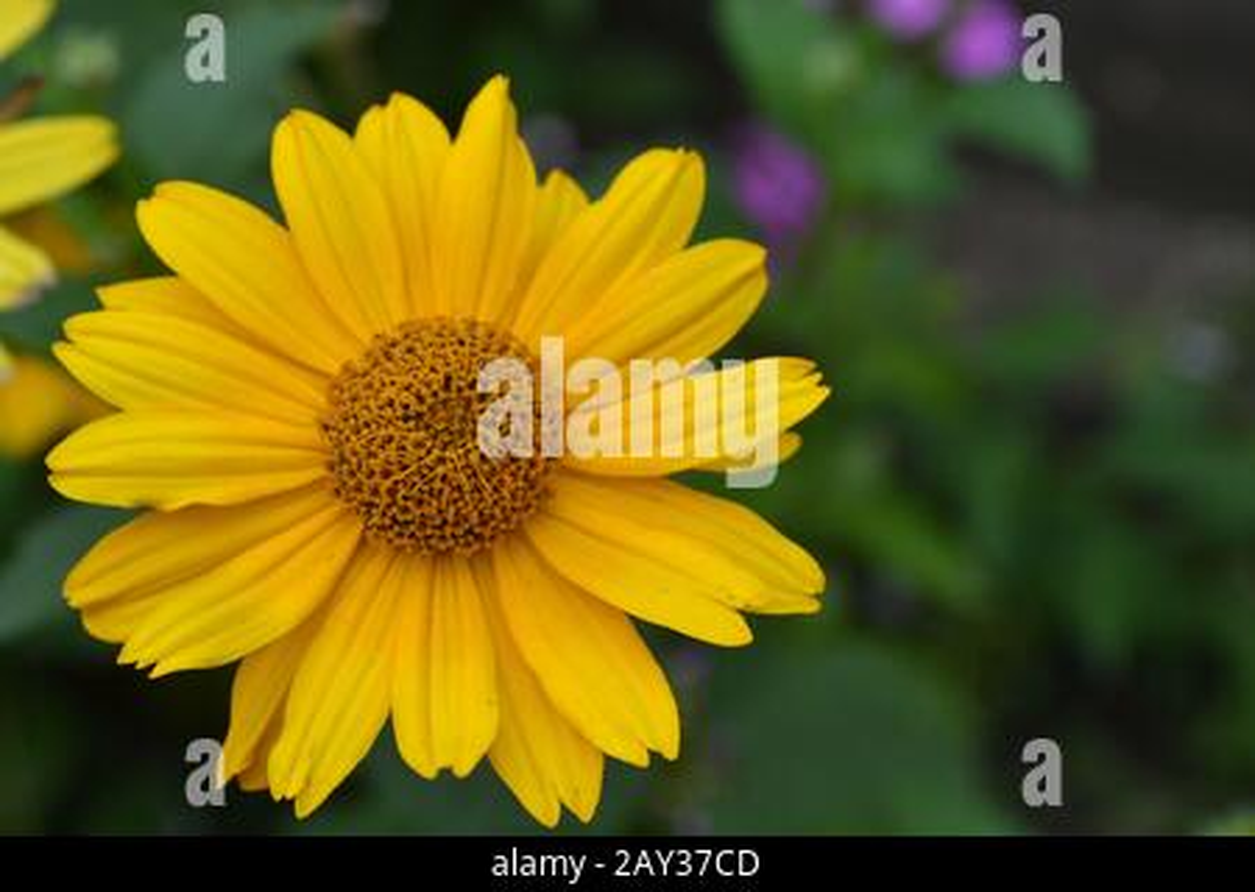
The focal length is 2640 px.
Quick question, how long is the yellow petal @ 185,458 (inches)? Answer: Roughly 0.9 inches.
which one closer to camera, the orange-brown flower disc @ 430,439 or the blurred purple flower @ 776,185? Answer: The orange-brown flower disc.
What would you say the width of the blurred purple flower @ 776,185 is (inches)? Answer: Roughly 0.5 inches.
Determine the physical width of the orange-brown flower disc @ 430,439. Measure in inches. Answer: Roughly 0.8 inches.
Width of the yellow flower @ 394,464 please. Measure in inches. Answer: Roughly 2.5 inches.
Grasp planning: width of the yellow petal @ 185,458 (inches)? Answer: Roughly 0.3 inches.
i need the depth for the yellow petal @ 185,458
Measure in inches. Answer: Roughly 8.7 inches.
